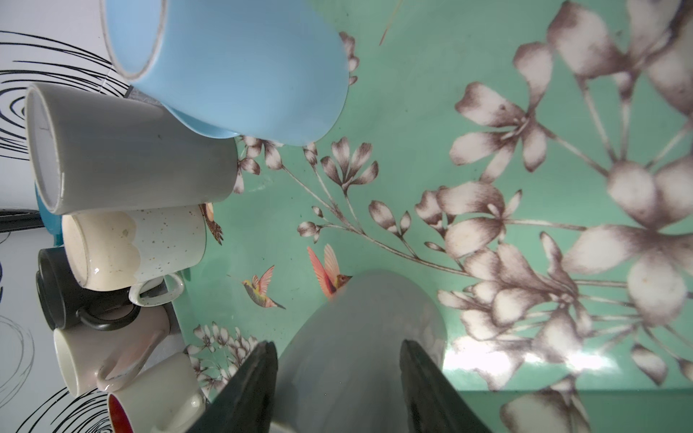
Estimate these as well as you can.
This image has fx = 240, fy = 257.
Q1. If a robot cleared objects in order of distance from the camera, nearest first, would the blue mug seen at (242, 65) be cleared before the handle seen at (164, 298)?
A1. yes

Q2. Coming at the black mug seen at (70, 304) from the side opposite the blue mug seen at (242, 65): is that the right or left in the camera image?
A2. left

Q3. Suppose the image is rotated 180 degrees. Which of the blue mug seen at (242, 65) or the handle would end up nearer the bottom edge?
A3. the blue mug

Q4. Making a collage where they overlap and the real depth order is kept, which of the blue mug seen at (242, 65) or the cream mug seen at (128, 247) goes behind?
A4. the cream mug

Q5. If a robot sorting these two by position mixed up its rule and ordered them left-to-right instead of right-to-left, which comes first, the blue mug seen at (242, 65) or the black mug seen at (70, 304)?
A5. the black mug

